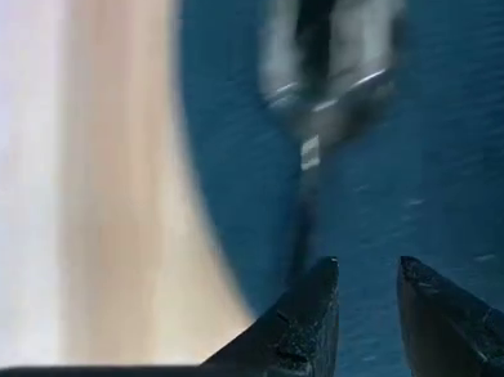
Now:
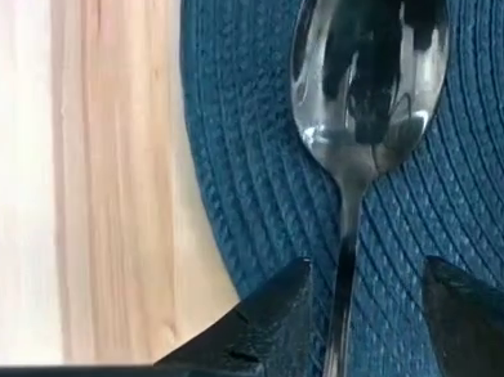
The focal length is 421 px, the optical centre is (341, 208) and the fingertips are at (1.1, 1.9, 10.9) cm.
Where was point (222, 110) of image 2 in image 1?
[204, 80]
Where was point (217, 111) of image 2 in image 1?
[200, 81]
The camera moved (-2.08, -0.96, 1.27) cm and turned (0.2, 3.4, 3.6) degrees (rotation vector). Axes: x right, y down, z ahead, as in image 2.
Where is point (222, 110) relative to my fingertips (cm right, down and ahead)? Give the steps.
Match in image 1: (204, 80)
Lens distortion: small
Corrected for the turn = (204, 80) rotated by (-0.2, -3.4, -3.6) degrees = (168, 89)
Parallax in x = 168 - 222 = -54 px
Pixels from centre = 168 - 341 = -173 px
Depth = (focal length * move right - pixels from centre * move ahead) / parallax = (421 * (-2.08) - (-173) * 1.27) / (-54) = (-875.68 - (-219.71)) / (-54) = -655.97 / (-54) = 12.1 cm
Right of the camera = (x - centre x) * depth / focal length = (222 - 341) * 12.1 / 421 = -3.4 cm
Down from the camera = (y - centre y) * depth / focal length = (110 - 208) * 12.1 / 421 = -2.8 cm
Offset = (right, down, depth) - fingertips = (-3.4, -2.8, 12.1) - (1.1, 1.9, 10.9) = (-4.5, -4.7, 1.2) cm
Is that point where the fingertips would close? no
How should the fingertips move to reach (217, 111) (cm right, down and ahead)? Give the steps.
Match in image 1: (200, 81)
Lens distortion: small
Corrected for the turn = (200, 81) rotated by (-0.2, -3.4, -3.6) degrees = (164, 90)
Parallax in x = 164 - 217 = -53 px
Pixels from centre = 164 - 341 = -177 px
Depth = (focal length * move right - pixels from centre * move ahead) / parallax = (421 * (-2.08) - (-177) * 1.27) / (-53) = (-875.68 - (-224.79)) / (-53) = -650.89 / (-53) = 12.3 cm
Right of the camera = (x - centre x) * depth / focal length = (217 - 341) * 12.3 / 421 = -3.6 cm
Down from the camera = (y - centre y) * depth / focal length = (111 - 208) * 12.3 / 421 = -2.8 cm
Offset = (right, down, depth) - fingertips = (-3.6, -2.8, 12.3) - (1.1, 1.9, 10.9) = (-4.7, -4.7, 1.4) cm
Is that point where the fingertips would close? no
